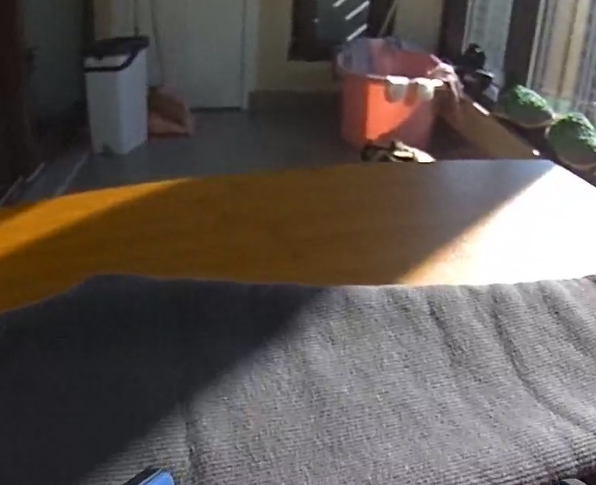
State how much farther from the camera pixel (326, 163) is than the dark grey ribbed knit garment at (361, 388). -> 5.9 ft
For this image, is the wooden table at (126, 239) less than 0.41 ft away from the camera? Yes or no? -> No
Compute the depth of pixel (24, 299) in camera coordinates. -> 0.8 ft
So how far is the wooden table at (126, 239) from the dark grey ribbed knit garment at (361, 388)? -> 0.6 ft
